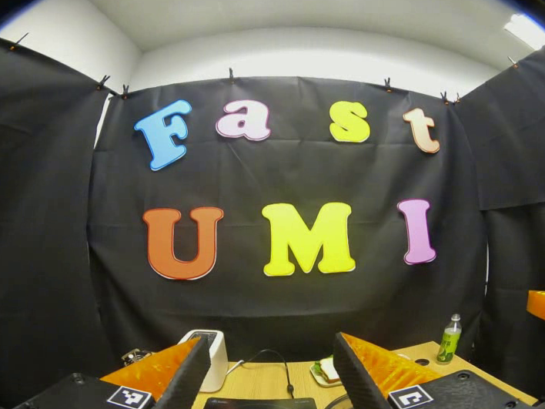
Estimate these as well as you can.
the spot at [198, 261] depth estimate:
84.6 cm
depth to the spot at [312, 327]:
79.5 cm
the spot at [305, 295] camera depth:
83.2 cm
